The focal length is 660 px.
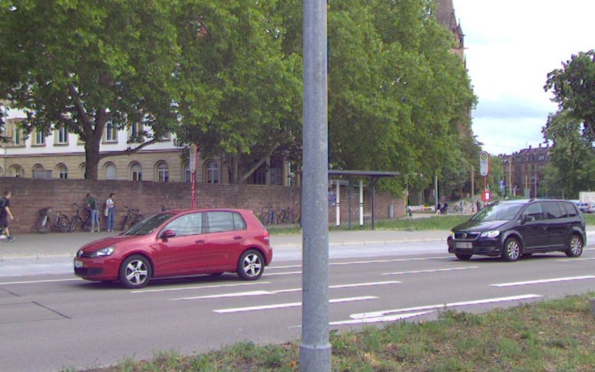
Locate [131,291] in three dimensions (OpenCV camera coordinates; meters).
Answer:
(-2.79, 1.71, 10.84)

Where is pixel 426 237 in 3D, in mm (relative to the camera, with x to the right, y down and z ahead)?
(4810, 1903, 25978)

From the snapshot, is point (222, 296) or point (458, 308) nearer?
point (458, 308)

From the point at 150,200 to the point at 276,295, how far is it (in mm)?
21767

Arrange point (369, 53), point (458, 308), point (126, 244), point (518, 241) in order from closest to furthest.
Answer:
point (458, 308) → point (126, 244) → point (518, 241) → point (369, 53)

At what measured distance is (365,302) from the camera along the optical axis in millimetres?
9605

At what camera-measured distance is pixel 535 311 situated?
779 centimetres

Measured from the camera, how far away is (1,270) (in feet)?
48.6

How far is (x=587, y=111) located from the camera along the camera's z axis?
4895 cm

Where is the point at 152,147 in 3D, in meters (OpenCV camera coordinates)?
(-13.71, -3.48, 61.67)

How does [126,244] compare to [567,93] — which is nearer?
[126,244]

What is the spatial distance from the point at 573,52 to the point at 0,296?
45196 millimetres

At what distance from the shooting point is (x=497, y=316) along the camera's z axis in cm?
754

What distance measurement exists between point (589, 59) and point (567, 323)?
42.7 metres

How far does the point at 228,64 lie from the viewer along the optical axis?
27837 mm

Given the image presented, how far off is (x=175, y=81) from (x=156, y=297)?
729 inches

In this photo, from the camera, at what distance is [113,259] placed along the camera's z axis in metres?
12.4

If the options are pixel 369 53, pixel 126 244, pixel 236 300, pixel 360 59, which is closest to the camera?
pixel 236 300

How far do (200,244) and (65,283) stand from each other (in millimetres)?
2710

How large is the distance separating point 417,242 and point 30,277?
14977mm

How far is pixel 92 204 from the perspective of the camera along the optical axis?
2746 centimetres

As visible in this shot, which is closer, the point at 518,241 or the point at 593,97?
the point at 518,241

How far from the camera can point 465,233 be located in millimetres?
19014
